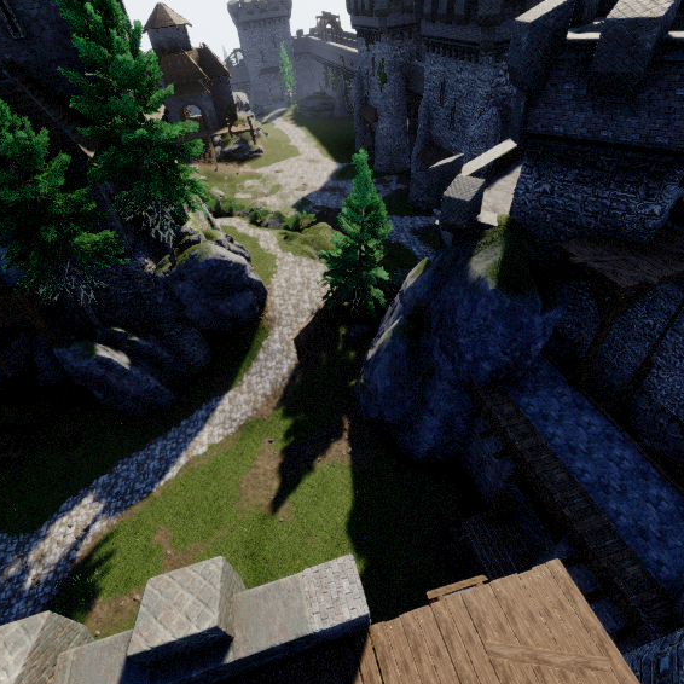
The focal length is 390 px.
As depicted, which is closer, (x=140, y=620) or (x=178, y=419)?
(x=140, y=620)

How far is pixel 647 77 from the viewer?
11.2 meters

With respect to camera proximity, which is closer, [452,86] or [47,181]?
[47,181]

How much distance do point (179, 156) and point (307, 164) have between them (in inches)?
1535

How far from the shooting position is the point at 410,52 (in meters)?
43.1

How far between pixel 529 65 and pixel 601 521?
14.4 m

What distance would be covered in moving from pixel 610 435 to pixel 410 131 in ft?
149

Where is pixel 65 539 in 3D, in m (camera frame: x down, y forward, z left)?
(9.91, 19.04, 13.86)

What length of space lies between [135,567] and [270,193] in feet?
134

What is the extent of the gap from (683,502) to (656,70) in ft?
41.8

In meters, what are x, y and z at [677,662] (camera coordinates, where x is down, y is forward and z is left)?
(6.33, 7.66, -6.61)

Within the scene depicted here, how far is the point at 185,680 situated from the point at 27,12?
26.1 meters

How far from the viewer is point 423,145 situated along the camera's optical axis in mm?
38004

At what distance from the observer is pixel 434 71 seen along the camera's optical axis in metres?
33.8

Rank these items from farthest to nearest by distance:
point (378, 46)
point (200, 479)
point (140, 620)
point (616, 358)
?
point (378, 46), point (200, 479), point (616, 358), point (140, 620)

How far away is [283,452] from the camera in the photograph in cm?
2164

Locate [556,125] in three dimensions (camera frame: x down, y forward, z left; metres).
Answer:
(-7.32, 13.26, -7.22)

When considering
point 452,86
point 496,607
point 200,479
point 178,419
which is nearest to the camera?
point 496,607

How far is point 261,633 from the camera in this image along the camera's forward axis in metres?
6.46

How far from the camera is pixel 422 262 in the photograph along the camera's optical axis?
70.3ft

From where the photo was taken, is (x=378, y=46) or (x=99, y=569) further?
(x=378, y=46)

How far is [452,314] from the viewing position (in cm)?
1738

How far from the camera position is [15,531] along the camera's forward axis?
63.9 feet
